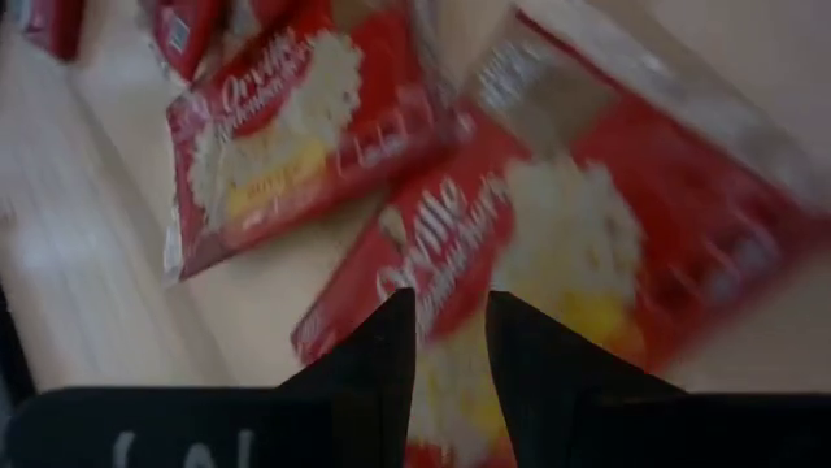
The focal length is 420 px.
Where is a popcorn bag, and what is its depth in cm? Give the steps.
Position in the image: (587, 212)
Edge pixels: (399, 190), (656, 368)
Span in pixels = √((656 - 399)² + (368 - 190)²) = 313 px
Actual span ≈ 9.7 cm
Depth = focal length × actual span / span in pixels = 420 × 9.7 / 313 = 13.0 cm
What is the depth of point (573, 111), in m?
0.128
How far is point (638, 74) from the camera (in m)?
0.127
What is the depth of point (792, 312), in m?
0.112
